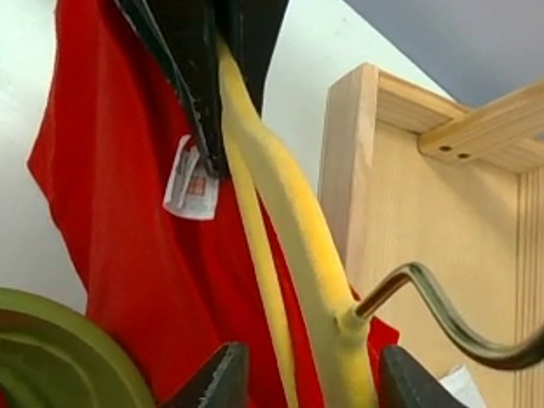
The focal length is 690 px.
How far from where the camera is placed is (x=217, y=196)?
23.4 cm

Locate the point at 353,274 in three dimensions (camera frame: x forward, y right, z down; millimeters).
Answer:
(493, 59, 52)

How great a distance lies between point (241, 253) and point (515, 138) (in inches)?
16.36

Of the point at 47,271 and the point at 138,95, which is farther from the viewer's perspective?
the point at 47,271

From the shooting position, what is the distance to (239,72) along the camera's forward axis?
0.651 feet

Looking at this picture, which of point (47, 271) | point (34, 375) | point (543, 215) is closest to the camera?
point (34, 375)

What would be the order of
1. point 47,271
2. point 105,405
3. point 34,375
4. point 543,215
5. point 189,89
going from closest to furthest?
point 189,89
point 105,405
point 34,375
point 47,271
point 543,215

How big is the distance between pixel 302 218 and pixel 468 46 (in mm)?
575

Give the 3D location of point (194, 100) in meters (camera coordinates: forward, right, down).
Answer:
(0.203, -0.022, -0.030)

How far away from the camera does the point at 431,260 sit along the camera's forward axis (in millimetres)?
592

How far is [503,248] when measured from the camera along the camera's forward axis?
63.6 cm

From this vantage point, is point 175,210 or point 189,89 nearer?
point 189,89

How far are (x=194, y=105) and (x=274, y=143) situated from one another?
1.98 inches

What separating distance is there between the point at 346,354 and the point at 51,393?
284 millimetres

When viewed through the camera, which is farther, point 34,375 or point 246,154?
point 34,375

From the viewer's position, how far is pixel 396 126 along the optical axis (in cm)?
60.5

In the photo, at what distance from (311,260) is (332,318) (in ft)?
0.041

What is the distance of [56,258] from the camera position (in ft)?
1.480

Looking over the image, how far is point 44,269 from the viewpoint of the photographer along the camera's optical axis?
447mm

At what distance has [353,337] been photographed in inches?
5.08

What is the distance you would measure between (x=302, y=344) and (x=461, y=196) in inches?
18.68

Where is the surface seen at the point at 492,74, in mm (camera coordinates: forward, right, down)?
(678, 219, -128)

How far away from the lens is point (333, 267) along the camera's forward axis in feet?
0.442
